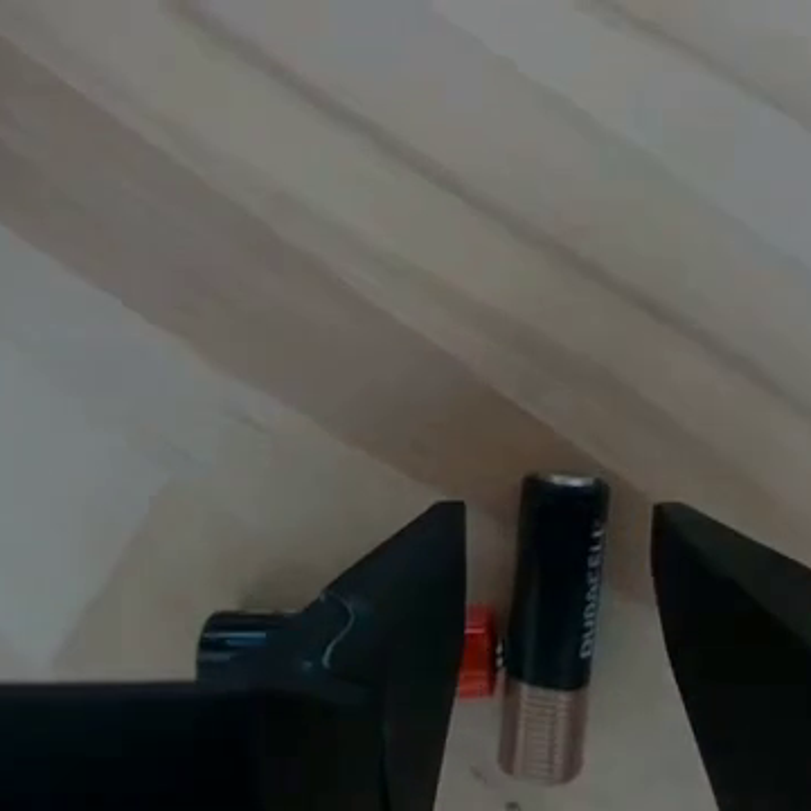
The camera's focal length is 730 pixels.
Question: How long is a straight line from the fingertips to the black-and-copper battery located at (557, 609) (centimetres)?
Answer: 1.3 centimetres

